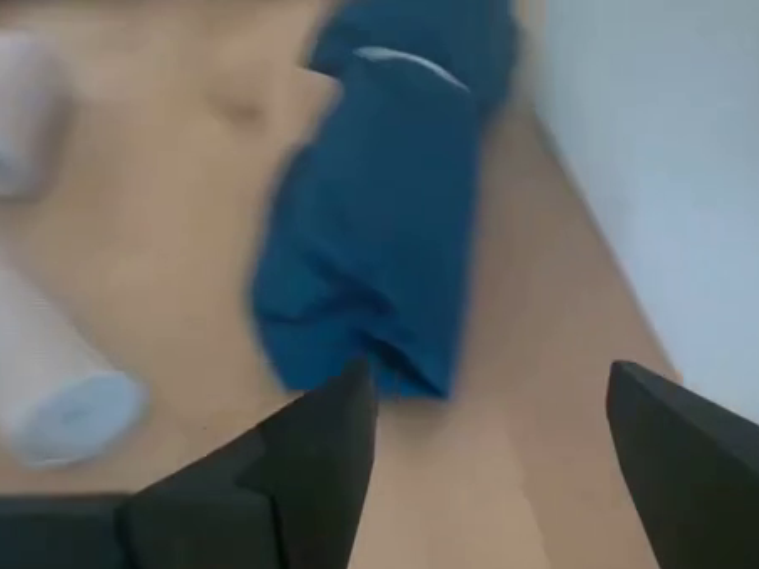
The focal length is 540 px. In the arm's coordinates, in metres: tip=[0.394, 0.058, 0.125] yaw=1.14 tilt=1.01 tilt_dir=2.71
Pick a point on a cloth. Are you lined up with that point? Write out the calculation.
Cloth: pixel (360, 276)
Spot straight below the gripper: (474, 552)
Offset right in the image ≈ -0.043 m
Offset up in the image ≈ 0.082 m
Image right, in the arm's axes = (cos(yaw), sin(yaw)) = (cos(1.14), sin(1.14)) = (0.418, 0.909)
Image up, in the arm's axes = (-sin(yaw), cos(yaw)) = (-0.909, 0.418)
Move = offset right · image right + offset up · image up = -0.043 · (0.418, 0.909) + 0.082 · (-0.909, 0.418) = (-0.093, -0.005) m
New position = tip + move = (0.394, 0.058) + (-0.093, -0.005) = (0.301, 0.053) m
Length of the move = √((-0.093)² + (-0.005)²) = 0.093 m
Lined up (within 0.02 m)? 0.093 ≥ 0.02, so no
